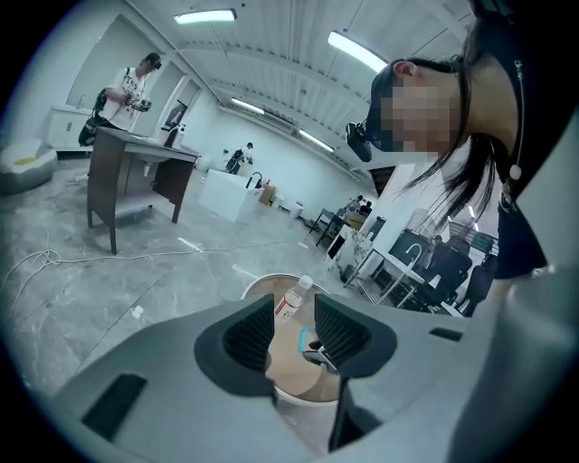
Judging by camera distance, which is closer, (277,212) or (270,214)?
(270,214)

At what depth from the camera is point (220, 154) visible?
4281 millimetres

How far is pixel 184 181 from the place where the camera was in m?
1.073

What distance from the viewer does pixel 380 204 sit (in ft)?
8.693

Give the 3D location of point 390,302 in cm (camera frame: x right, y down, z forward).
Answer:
(132.8, 99.7, 146.6)

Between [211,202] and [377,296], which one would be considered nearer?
[377,296]

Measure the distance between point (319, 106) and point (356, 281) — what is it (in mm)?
3666

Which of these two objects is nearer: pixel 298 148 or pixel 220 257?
pixel 220 257

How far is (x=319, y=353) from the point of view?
25.2 cm

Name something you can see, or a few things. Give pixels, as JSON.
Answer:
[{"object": "dark desk", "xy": [137, 172]}, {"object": "table", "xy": [286, 360]}]

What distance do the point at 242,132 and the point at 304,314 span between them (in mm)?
5486

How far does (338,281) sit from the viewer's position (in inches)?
77.99

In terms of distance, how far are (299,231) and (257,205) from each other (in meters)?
1.415

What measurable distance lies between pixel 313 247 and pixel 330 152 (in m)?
3.477

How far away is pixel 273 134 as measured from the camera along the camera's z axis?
4.219 meters

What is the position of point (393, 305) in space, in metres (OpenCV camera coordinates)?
(1.347, 1.021, 1.423)

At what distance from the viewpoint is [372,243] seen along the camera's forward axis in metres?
2.060

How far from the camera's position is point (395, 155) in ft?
7.640
